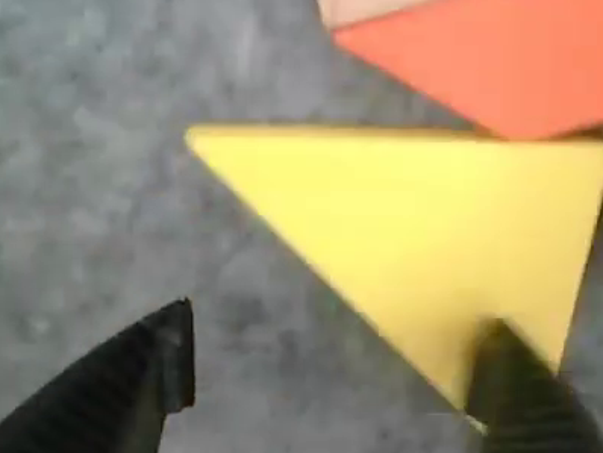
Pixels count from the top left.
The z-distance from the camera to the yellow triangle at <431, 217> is 11.8 cm.
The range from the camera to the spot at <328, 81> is 11.4 cm.
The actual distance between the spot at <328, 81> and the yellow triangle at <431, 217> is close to 2.9 cm.
